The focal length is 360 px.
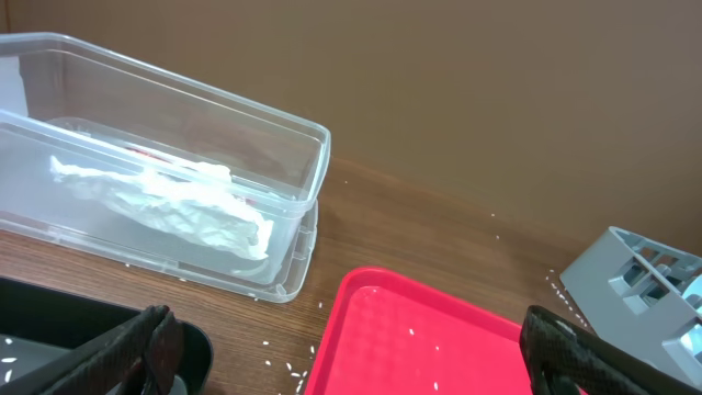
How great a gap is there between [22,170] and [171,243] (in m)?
0.118

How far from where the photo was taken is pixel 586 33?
20.08 inches

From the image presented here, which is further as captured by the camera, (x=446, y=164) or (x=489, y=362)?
(x=446, y=164)

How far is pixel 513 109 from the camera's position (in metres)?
0.571

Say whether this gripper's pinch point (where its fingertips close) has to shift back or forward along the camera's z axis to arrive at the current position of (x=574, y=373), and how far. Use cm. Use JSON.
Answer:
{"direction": "back", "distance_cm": 2.2}

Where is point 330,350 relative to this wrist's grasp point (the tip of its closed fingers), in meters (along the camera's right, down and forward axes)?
(-0.016, 0.085, 0.183)

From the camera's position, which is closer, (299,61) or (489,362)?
(489,362)

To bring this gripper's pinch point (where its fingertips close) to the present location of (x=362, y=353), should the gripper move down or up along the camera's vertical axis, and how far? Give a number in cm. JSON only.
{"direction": "down", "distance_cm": 9.5}

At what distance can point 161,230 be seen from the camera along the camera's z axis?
0.918ft

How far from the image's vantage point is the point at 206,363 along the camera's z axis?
21.3 cm

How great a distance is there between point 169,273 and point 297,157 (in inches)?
7.80

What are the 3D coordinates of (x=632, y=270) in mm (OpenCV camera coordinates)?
(345, 88, 434)

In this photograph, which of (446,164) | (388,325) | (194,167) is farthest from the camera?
(446,164)

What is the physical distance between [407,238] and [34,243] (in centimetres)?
38.0

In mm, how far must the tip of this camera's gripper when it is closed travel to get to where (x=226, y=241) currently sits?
207

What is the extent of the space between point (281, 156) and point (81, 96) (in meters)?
0.236

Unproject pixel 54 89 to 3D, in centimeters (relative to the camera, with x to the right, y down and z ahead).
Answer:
(-32.2, -11.8, 38.1)

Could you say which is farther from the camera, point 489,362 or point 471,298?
point 471,298

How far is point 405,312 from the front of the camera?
0.352 meters

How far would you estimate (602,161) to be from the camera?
607 mm

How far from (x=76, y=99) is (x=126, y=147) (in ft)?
0.258

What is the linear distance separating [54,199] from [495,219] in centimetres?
60.4

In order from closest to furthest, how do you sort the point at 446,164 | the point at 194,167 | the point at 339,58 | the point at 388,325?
1. the point at 388,325
2. the point at 194,167
3. the point at 339,58
4. the point at 446,164

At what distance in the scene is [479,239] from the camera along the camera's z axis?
54.7 centimetres

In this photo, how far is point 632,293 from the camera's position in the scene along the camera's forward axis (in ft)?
1.380

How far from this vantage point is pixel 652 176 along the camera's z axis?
0.616 m

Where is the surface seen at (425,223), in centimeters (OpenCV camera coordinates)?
(10.8, 3.7, 53.0)
